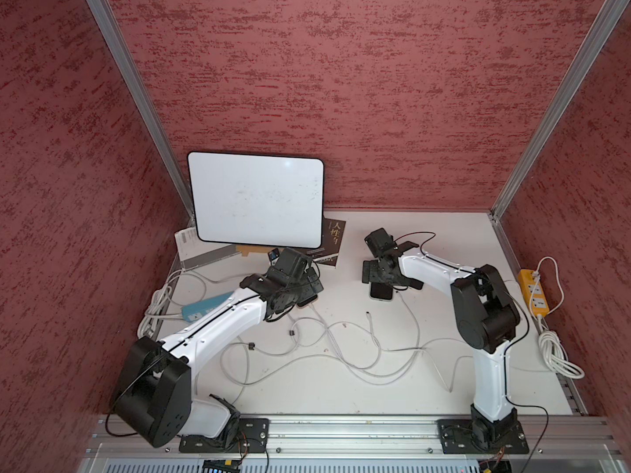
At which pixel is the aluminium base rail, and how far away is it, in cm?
(389, 439), 76.5 cm
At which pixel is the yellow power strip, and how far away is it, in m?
(533, 291), 0.957 m
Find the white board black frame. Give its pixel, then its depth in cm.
(238, 198), 100.7 cm
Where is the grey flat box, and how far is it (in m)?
(194, 254), 1.091 m
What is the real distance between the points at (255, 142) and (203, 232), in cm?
34.9
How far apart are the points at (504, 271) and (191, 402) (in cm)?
101.1
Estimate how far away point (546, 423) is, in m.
0.711
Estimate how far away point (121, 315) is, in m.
0.853
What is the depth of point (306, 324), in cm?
93.0
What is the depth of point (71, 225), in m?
0.688
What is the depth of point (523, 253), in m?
1.127
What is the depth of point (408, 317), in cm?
95.9
